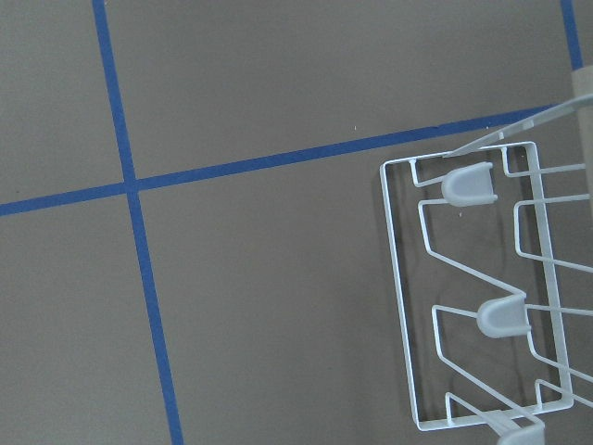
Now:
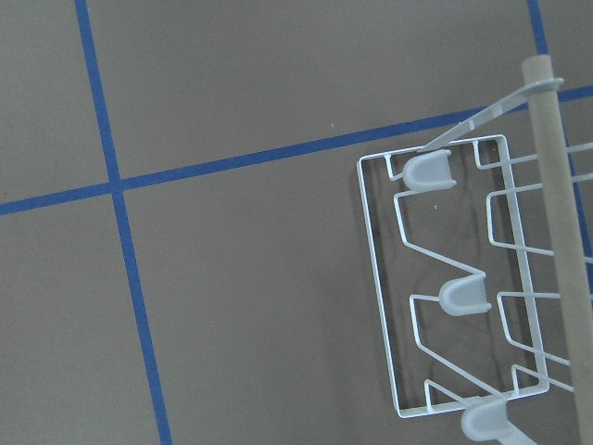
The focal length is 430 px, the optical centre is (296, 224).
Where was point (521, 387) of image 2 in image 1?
[543, 402]
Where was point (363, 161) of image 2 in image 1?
[387, 166]
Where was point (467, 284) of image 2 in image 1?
[507, 304]
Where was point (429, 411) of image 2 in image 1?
[449, 424]
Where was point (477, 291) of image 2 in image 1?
[517, 312]
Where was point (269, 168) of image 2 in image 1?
[289, 171]
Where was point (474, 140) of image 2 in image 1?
[503, 146]
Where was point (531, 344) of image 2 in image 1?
[555, 359]
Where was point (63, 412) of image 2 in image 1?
[74, 416]
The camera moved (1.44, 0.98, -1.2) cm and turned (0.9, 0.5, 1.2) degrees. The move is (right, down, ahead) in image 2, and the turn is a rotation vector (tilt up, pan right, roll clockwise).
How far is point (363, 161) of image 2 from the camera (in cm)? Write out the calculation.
Match in image 1: (387, 166)
Lens distortion: small
Without the rotation = (387, 166) rotated by (-0.9, -0.5, -1.2) degrees = (382, 171)
Shift in x = 382 - 363 = 19 px
Pixels from centre = 382 - 296 = 86 px
Depth = (focal length * move right - pixels from centre * move ahead) / shift = (430 * 1.44 - 86 * (-1.2)) / 19 = (619.2 - (-103.2)) / 19 = 722.4 / 19 = 38.0 cm
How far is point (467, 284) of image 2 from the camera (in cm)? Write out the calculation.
Match in image 1: (507, 304)
Lens distortion: small
Without the rotation = (507, 304) rotated by (-0.9, -0.5, -1.2) degrees = (505, 306)
Shift in x = 505 - 467 = 38 px
Pixels from centre = 505 - 296 = 209 px
Depth = (focal length * move right - pixels from centre * move ahead) / shift = (430 * 1.44 - 209 * (-1.2)) / 38 = (619.2 - (-250.8)) / 38 = 870 / 38 = 22.9 cm
